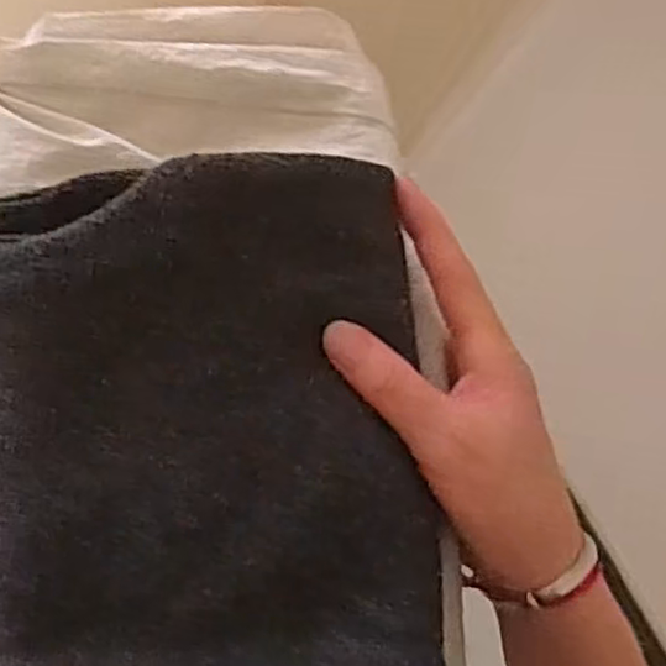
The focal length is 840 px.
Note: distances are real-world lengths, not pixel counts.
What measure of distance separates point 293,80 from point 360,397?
157mm

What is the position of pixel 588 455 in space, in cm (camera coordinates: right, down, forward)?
(22.6, 11.5, 78.4)

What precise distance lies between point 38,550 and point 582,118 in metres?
0.658

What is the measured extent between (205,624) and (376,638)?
6.3 centimetres

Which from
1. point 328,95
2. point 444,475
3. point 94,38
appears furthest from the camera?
point 328,95

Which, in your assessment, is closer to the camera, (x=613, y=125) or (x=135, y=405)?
(x=135, y=405)

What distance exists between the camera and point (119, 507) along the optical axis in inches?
11.65

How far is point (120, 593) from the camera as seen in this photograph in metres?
0.286

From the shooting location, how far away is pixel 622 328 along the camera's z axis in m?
0.767

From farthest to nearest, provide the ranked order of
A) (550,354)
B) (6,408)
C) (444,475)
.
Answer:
1. (550,354)
2. (444,475)
3. (6,408)

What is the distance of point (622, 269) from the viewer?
0.767 meters

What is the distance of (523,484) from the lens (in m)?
0.323

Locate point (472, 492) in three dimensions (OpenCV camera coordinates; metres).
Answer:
(0.052, 0.061, 0.320)

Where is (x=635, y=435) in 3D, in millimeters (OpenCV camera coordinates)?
(251, 92, 743)

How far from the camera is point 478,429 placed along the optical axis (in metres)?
0.325

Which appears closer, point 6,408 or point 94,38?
point 6,408

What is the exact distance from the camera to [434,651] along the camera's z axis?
1.010 ft

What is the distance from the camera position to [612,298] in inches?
30.53

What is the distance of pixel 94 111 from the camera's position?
37.3 cm

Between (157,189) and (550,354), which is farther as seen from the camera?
(550,354)

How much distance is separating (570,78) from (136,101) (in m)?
0.530

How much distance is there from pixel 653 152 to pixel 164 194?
54.6 cm

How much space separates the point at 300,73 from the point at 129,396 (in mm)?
179
